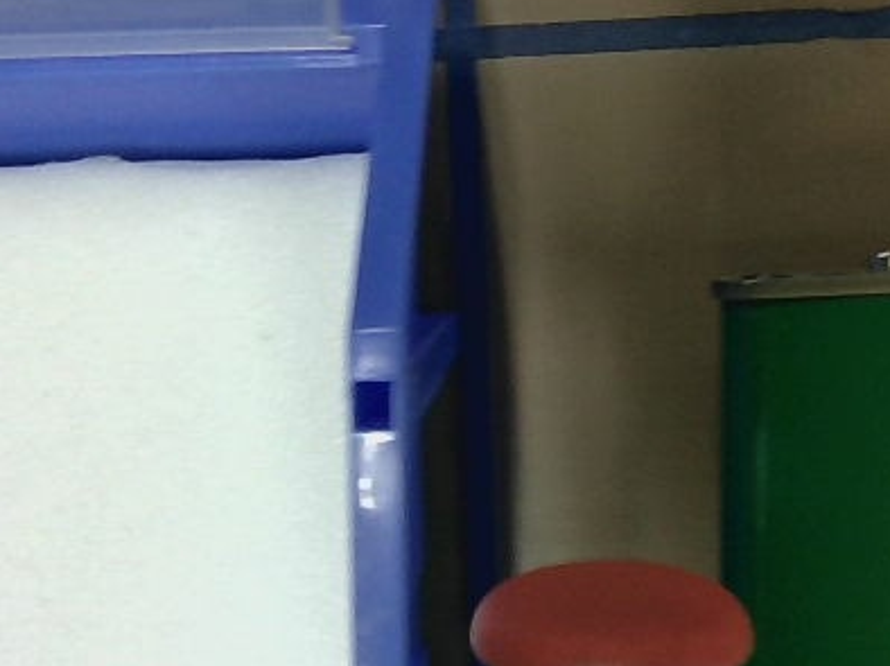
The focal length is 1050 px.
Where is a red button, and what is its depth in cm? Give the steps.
Position in the image: (608, 640)
Opposite edges: (473, 641), (753, 641)
Apparent size = 753 − 473 = 280 px
Actual size ≈ 4.0 cm
Depth = focal length × actual size ÷ apparent size = 1050 × 4.0 ÷ 280 = 15.0 cm
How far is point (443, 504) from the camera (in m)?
0.365
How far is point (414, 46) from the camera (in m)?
0.268
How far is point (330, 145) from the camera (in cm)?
31.2
